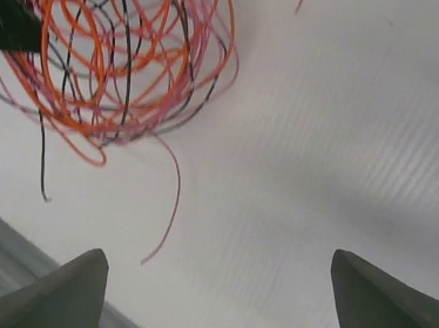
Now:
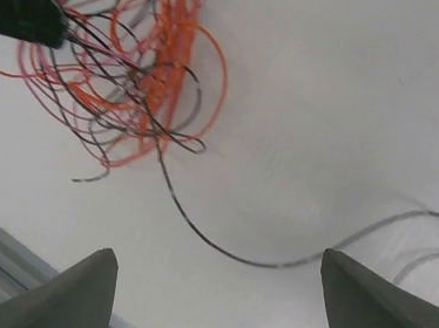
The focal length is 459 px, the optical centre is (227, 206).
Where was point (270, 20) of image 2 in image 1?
out of view
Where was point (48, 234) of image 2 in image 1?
[64, 238]
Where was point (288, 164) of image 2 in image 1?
[281, 136]
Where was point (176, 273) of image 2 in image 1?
[181, 268]
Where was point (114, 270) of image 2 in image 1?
on the gripper
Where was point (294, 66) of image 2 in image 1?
[275, 22]
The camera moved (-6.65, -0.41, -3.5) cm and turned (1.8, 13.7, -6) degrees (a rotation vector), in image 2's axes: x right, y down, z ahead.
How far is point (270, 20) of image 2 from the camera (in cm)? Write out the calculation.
Match in image 1: out of view, so can't triangulate
Depth by eye ≈ 29.4 cm
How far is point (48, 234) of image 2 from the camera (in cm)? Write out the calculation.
Match in image 1: (64, 238)
Lens distortion: small
Corrected for the turn = (64, 238) rotated by (-1.8, -13.7, 6) degrees = (-78, 232)
Parallax in x = -78 - 48 = -126 px
Pixels from centre = -78 - 227 = -305 px
Depth = (focal length * move right - pixels from centre * move ahead) / parallax = (459 * (-6.65) - (-305) * (-3.5)) / (-126) = (-3052.35 - 1067.5) / (-126) = -4119.85 / (-126) = 32.7 cm
